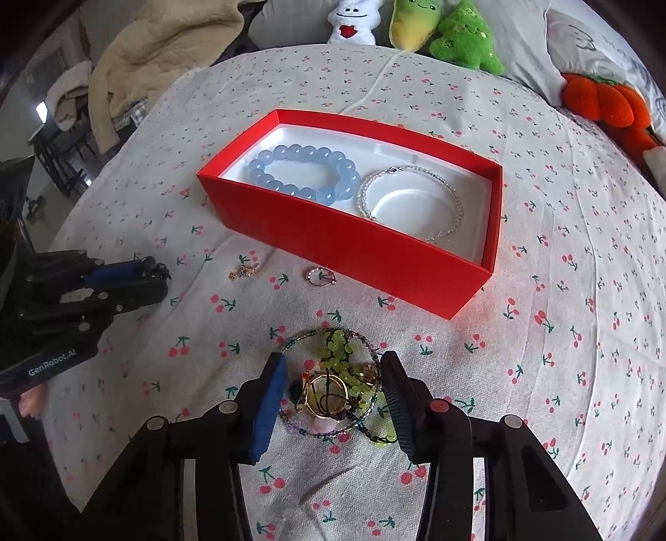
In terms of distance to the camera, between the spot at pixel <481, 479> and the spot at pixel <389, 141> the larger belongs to the spot at pixel <389, 141>.
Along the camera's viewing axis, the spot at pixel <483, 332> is 13.4 cm out.
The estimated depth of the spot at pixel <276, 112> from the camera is 16.9 cm.
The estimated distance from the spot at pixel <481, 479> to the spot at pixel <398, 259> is 13.1 cm.
